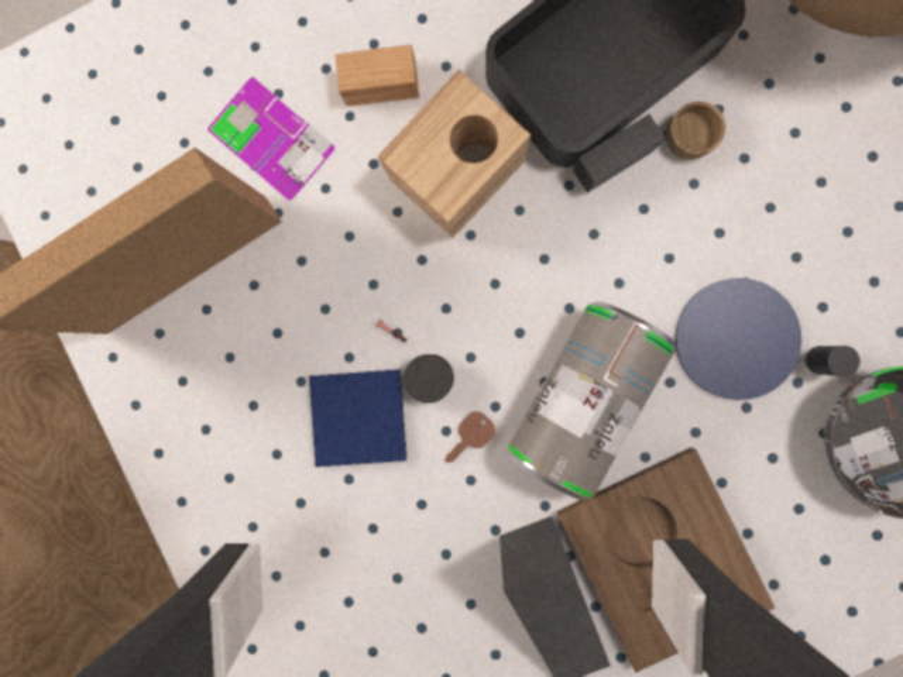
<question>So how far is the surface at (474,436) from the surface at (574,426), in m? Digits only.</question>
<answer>0.091</answer>
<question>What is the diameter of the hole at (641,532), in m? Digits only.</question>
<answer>0.050</answer>
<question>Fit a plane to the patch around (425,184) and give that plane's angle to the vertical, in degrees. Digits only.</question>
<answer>90</answer>
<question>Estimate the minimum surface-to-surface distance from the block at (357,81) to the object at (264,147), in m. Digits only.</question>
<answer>0.028</answer>
